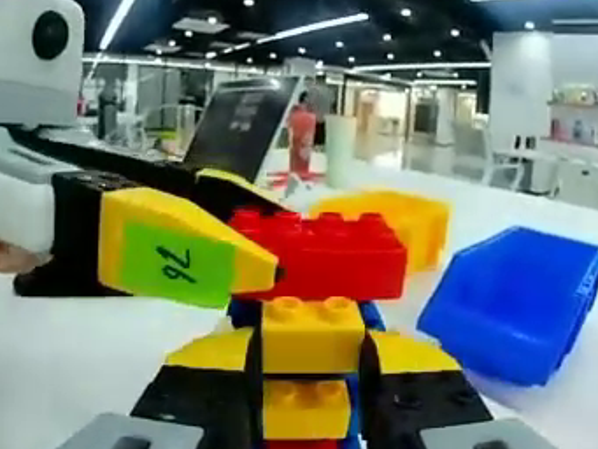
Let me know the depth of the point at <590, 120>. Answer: I'd say 2736 mm.
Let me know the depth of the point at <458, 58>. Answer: I'd say 4403 mm.
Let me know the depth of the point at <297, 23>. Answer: I'd say 4466 mm.
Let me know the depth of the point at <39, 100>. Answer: I'd say 128 mm.
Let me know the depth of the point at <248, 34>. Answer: I'd say 4677 mm.
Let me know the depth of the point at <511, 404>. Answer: I'd say 205 mm.
